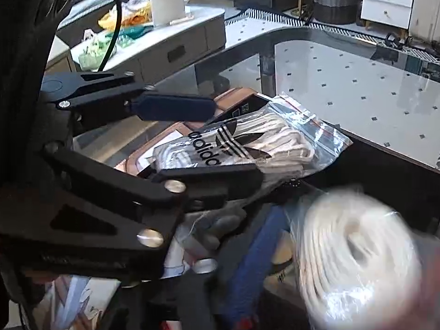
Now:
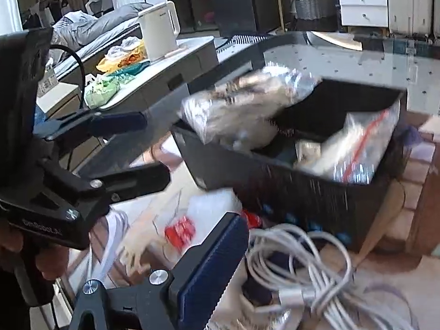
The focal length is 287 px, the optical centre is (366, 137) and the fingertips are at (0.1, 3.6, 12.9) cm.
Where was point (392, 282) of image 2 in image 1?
out of view
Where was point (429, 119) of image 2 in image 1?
out of view
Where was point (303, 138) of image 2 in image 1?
[309, 194]
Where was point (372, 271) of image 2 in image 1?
out of view
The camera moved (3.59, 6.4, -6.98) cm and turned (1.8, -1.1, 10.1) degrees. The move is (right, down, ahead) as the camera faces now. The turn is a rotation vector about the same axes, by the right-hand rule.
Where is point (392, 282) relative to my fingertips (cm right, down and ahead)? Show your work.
Same point in image 1: out of view, so can't triangulate
Estimated depth ~ 18.3 cm
Right of the camera ~ 1.8 cm
Down from the camera ~ 10.2 cm
Offset = (right, down, depth) - fingertips = (1.8, 10.2, 18.3) - (0.1, 3.6, 12.9) = (1.7, 6.6, 5.4) cm
Between the fingers? no
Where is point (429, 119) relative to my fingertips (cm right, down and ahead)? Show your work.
Same point in image 1: out of view, so can't triangulate
Estimated depth ~ 34.3 cm
Right of the camera ~ 7.7 cm
Down from the camera ~ -2.2 cm
Offset = (right, down, depth) - fingertips = (7.7, -2.2, 34.3) - (0.1, 3.6, 12.9) = (7.6, -5.8, 21.4) cm
Between the fingers? no
